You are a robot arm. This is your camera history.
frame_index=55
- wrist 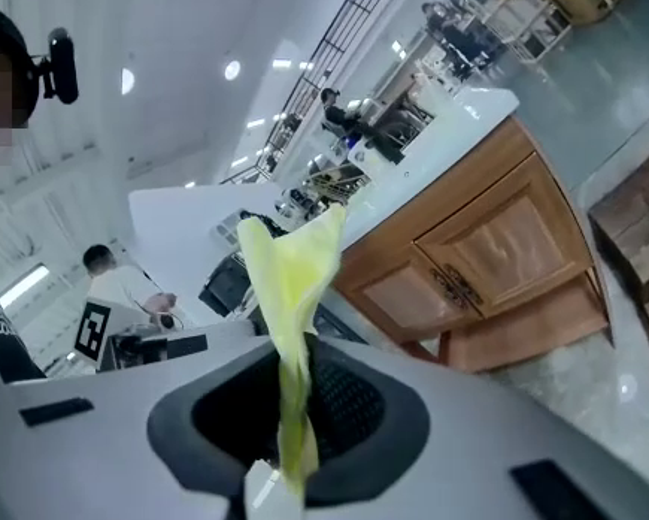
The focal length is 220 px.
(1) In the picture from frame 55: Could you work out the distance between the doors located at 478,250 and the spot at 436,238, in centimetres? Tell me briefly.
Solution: approx 9.0 cm
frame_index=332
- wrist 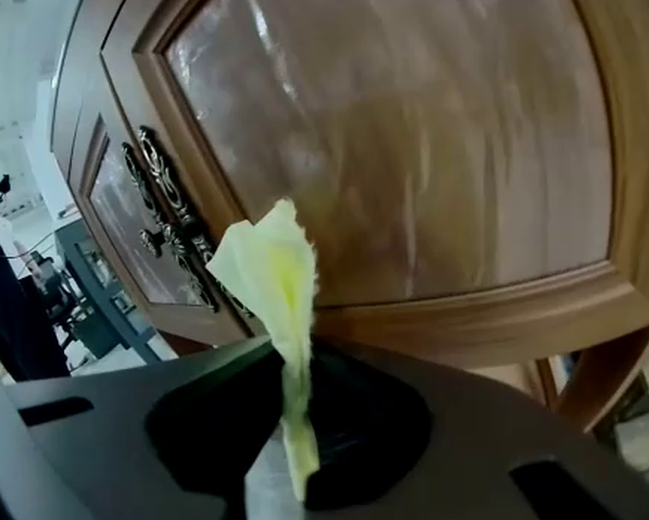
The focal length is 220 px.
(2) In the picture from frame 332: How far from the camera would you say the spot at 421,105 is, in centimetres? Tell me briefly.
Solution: Depth: 6.1 cm.
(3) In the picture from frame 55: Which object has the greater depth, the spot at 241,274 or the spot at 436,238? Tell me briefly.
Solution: The spot at 241,274 lies farther out.
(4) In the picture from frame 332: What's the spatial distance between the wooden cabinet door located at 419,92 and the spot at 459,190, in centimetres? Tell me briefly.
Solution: About 3.7 cm, straight-line.
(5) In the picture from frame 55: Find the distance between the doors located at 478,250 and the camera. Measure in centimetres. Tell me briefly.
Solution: Its depth is about 41.6 cm.
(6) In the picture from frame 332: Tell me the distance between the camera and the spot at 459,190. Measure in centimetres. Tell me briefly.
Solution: Depth: 7.3 cm.
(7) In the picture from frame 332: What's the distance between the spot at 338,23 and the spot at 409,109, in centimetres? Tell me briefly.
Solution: Estimated: 3.9 cm.
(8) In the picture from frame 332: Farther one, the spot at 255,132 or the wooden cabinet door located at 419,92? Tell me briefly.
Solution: That's the spot at 255,132.
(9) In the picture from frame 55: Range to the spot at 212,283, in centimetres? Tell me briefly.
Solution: About 289.3 cm from the camera.
